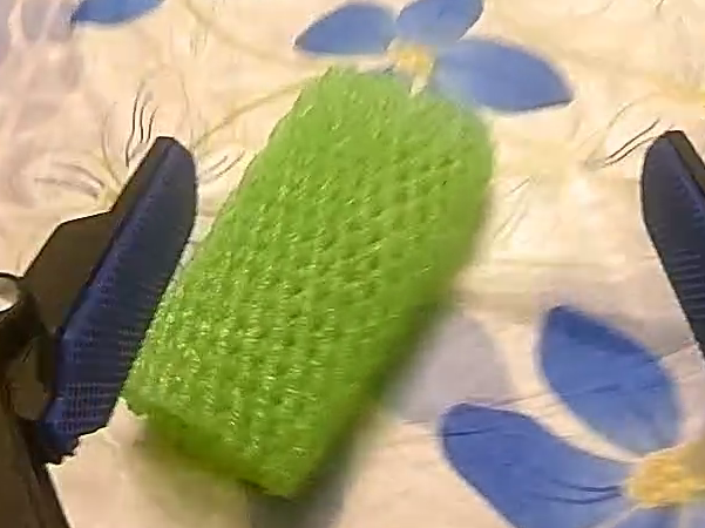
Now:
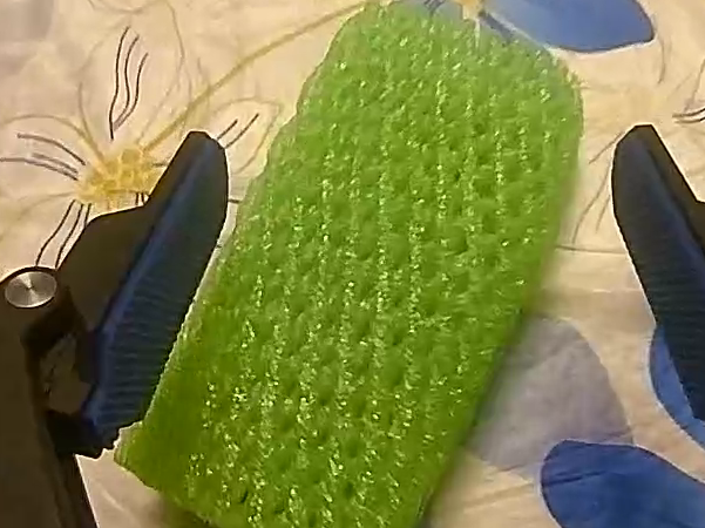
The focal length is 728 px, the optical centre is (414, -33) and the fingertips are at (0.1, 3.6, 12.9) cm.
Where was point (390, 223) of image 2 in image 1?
[325, 218]
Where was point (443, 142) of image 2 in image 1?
[372, 164]
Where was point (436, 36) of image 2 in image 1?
[379, 90]
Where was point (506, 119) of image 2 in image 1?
[424, 149]
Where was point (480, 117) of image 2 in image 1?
[404, 147]
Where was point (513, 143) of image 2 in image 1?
[427, 167]
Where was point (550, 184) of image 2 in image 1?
[454, 201]
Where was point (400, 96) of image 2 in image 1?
[344, 132]
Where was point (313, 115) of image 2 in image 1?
[279, 145]
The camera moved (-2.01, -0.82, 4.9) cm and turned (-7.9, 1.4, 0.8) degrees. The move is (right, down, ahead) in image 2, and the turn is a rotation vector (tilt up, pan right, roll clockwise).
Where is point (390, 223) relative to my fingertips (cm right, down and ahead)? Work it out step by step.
Same point in image 1: (325, 218)
Lens distortion: small
With the camera's turn undone = (325, 218) rotated by (7.9, -1.4, -0.8) degrees = (313, 112)
Parallax in y = 112 - 223 = -111 px
Pixels from centre = 112 - (-33) = 145 px
Depth = (focal length · move down - pixels from centre · move ahead) / parallax = (728 · (-0.82) - 145 · 4.9) / (-111) = (-596.96 - 710.5) / (-111) = -1307.46 / (-111) = 11.8 cm
Right of the camera ≈ -0.4 cm
Down from the camera ≈ 4.3 cm
Offset = (right, down, depth) - fingertips = (-0.4, 4.3, 11.8) - (0.1, 3.6, 12.9) = (-0.5, 0.7, -1.1) cm
Between the fingers? yes
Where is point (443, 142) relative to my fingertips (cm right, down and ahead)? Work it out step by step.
Same point in image 1: (372, 164)
Lens distortion: small
With the camera's turn undone = (372, 164) rotated by (7.9, -1.4, -0.8) degrees = (357, 60)
Parallax in x = 357 - 443 = -86 px
Pixels from centre = 357 - 414 = -57 px
Depth = (focal length · move right - pixels from centre · move ahead) / parallax = (728 · (-2.01) - (-57) · 4.9) / (-86) = (-1463.28 - (-279.3)) / (-86) = -1183.98 / (-86) = 13.8 cm
Right of the camera = (x - centre x) · depth / focal length = (443 - 414) · 13.8 / 728 = 0.5 cm
Down from the camera = (y - centre y) · depth / focal length = (142 - (-33)) · 13.8 / 728 = 3.3 cm
Offset = (right, down, depth) - fingertips = (0.5, 3.3, 13.8) - (0.1, 3.6, 12.9) = (0.4, -0.3, 0.9) cm
Between the fingers? maybe
